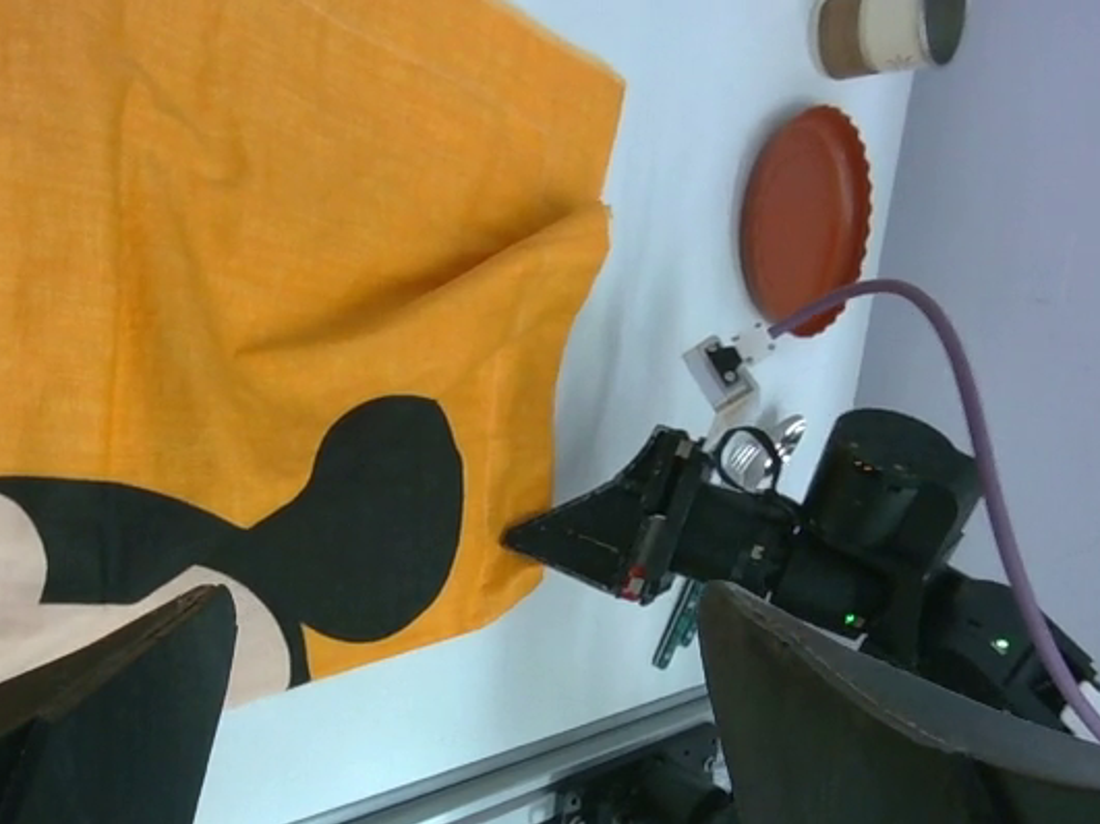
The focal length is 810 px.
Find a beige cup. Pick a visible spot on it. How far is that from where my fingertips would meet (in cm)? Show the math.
Where the fingertips would meet: pixel (463, 602), depth ≈ 14.9 cm
Beige cup: pixel (858, 36), depth ≈ 58.0 cm
Forward = object depth - fingertip depth = 58.0 - 14.9 = 43.1 cm
Right of the fingertips ≈ 29.0 cm
Down from the fingertips ≈ -35.5 cm
Total distance = sqrt(forward^2 + right^2 + down^2) = sqrt(43.1^2 + 29.0^2 + (-35.5)^2) = 62.9 cm
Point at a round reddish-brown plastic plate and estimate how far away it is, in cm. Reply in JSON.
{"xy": [808, 187], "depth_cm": 63.7}
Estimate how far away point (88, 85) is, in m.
0.309
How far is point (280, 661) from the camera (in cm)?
42.0
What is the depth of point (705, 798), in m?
0.605
